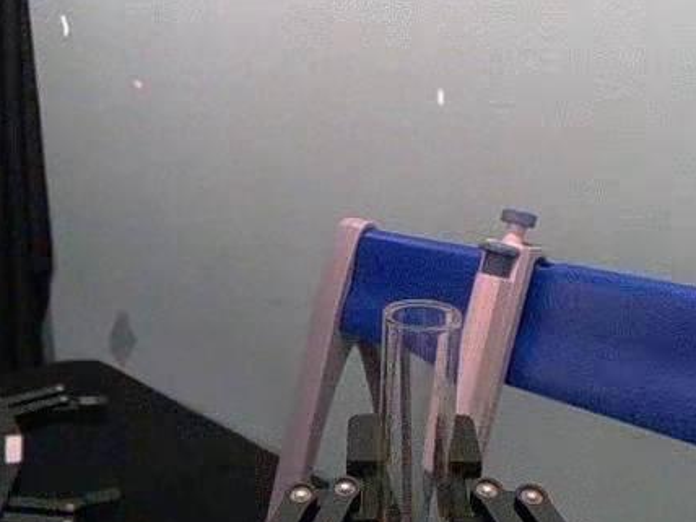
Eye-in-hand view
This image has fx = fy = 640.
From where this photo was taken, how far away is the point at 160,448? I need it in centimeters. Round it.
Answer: Around 67 centimeters
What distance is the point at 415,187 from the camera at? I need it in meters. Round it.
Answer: Around 0.52 meters
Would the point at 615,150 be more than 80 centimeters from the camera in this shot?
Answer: Nope
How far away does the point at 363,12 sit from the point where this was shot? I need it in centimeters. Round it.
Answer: Around 53 centimeters
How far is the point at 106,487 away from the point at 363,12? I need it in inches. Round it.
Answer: Around 19 inches
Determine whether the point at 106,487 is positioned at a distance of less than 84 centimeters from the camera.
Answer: Yep
